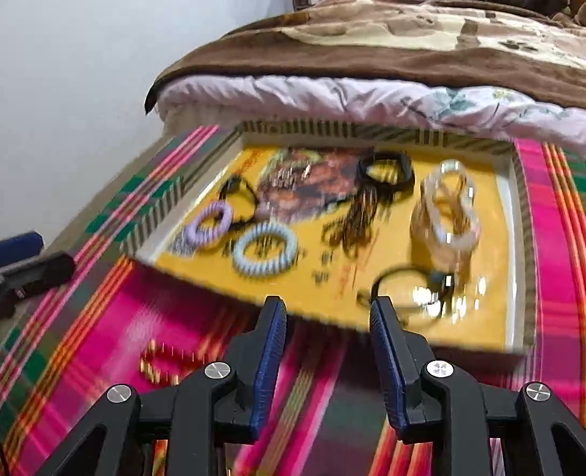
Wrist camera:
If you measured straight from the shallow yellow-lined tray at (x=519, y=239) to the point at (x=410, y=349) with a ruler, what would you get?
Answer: Approximately 0.198 meters
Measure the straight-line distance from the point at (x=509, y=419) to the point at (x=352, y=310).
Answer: Approximately 0.166 meters
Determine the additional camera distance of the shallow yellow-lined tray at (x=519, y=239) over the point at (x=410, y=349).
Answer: Approximately 0.131 meters
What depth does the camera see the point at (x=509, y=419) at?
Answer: Approximately 0.059 meters
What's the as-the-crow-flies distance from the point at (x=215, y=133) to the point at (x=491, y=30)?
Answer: Approximately 1.115 meters
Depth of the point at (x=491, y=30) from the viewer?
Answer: Approximately 0.885 meters
